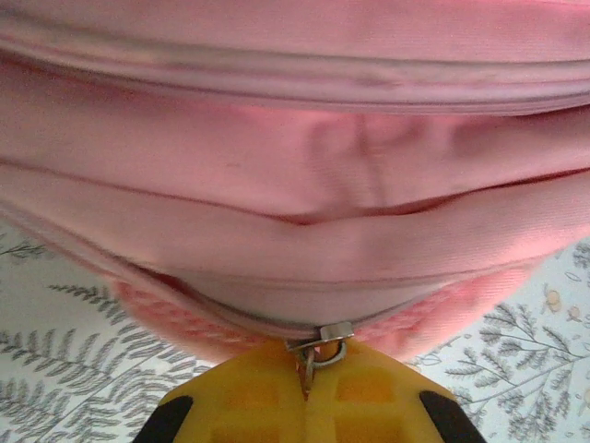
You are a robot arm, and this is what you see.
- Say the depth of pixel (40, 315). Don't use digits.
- fifteen centimetres
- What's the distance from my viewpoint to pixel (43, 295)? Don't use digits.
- fifteen centimetres
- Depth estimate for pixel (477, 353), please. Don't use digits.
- twenty-one centimetres
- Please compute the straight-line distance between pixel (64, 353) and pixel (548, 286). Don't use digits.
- twenty-seven centimetres
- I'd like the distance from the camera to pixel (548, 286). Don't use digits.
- twenty-three centimetres
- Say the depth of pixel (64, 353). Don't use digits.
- sixteen centimetres
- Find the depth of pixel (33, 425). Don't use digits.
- fifteen centimetres
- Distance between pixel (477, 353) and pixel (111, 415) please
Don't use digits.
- twenty centimetres
